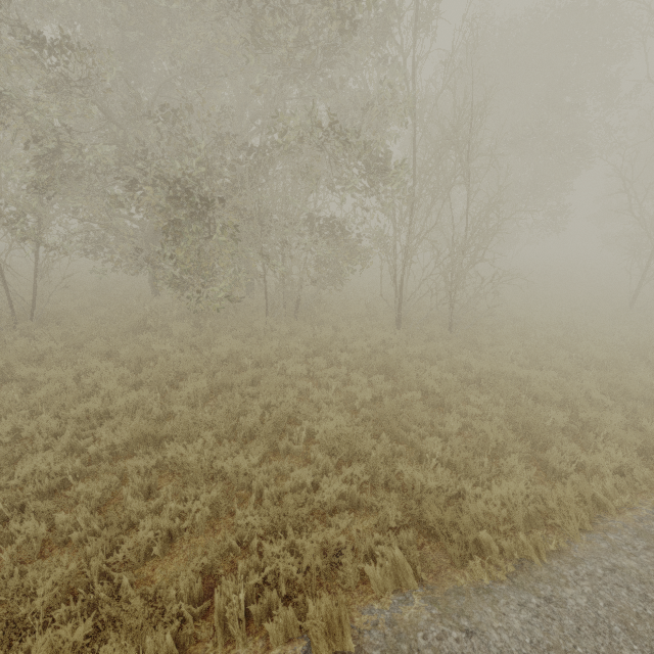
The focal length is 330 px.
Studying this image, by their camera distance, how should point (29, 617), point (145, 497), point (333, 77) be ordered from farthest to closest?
point (333, 77) > point (145, 497) > point (29, 617)

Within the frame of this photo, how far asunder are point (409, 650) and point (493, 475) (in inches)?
132

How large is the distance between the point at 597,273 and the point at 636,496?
87.3 ft

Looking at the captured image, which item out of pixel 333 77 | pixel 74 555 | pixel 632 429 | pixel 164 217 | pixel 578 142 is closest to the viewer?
pixel 74 555

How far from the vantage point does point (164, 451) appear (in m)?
5.57

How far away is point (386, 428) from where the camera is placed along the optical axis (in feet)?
21.5

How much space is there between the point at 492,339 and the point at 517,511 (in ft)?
24.0

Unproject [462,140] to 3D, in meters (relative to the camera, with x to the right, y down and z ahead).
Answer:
(3.91, -5.38, 9.44)

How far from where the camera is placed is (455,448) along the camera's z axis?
5.87 m

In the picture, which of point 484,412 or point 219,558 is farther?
point 484,412

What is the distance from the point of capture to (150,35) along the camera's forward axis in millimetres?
10203

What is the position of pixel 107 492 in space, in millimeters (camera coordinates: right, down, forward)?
(-3181, 2395, 4746)

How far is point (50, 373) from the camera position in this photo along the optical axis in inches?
284

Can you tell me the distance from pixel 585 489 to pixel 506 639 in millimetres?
2669

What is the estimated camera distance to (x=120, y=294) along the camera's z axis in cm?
1462

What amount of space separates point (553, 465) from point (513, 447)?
63cm

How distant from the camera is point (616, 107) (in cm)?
1788

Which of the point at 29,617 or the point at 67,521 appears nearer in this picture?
the point at 29,617

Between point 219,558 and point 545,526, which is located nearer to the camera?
point 219,558

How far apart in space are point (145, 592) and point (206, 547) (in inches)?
32.2

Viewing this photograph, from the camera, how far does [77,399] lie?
6.38 meters

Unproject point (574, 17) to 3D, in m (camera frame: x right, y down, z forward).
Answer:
(13.10, -16.34, 17.28)

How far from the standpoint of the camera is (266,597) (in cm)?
353
